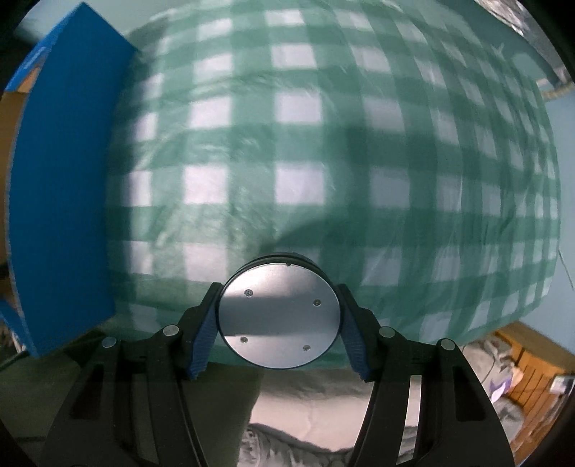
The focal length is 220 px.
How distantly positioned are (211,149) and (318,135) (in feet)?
0.268

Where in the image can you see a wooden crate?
(532, 363)

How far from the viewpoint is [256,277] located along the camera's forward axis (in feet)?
0.319

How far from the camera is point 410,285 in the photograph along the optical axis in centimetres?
15.3

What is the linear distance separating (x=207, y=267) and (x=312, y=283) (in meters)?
0.097

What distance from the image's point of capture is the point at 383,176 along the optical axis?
0.149 metres

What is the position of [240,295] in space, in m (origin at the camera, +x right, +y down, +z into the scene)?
(-0.017, 0.029, 0.098)

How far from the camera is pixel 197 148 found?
157 millimetres

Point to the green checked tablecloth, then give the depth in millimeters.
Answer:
(323, 162), 152 millimeters

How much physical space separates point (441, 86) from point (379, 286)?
7.99 inches

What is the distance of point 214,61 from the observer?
15.0cm

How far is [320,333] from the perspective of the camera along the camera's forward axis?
97 millimetres

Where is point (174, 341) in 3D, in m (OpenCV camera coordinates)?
(-0.038, 0.040, 0.068)

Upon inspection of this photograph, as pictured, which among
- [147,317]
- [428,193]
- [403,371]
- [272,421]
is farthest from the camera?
[272,421]

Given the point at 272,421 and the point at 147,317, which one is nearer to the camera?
the point at 147,317

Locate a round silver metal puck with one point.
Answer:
[279,316]

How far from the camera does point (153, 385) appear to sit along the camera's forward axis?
0.150 feet

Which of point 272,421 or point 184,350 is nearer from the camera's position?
point 184,350

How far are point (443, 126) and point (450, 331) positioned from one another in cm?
19.3

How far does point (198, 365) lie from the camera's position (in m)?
0.068
